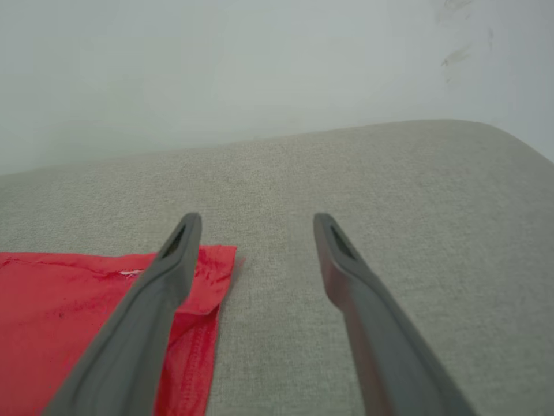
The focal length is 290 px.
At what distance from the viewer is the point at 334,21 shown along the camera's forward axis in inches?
17.09

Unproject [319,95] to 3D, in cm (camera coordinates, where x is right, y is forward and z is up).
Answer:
(7.4, 50.5, 19.9)

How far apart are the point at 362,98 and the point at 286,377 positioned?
1.579 ft

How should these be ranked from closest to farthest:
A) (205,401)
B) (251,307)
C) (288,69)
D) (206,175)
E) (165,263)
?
(165,263) < (205,401) < (251,307) < (206,175) < (288,69)

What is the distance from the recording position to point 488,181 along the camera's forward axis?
0.274m

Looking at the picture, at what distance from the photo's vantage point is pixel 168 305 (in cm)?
7.3

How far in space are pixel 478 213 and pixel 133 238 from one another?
0.970 ft

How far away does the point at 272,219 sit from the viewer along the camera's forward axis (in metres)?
0.247

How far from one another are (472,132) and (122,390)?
0.430 metres

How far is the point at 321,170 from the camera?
30.0 cm

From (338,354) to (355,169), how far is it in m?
0.187

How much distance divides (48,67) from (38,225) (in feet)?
1.106

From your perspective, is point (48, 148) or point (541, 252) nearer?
point (541, 252)

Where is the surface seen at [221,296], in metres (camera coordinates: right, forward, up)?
(-0.037, 0.187, -0.059)

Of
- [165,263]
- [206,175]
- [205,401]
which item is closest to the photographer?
[165,263]

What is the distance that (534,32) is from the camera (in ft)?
1.516

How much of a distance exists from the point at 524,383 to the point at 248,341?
0.152 metres

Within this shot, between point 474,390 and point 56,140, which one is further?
point 56,140

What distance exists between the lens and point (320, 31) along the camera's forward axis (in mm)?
440

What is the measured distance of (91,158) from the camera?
1.794ft

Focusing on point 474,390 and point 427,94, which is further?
point 427,94

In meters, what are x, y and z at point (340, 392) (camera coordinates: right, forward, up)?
(0.034, 0.154, -0.099)

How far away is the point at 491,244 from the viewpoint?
219 millimetres
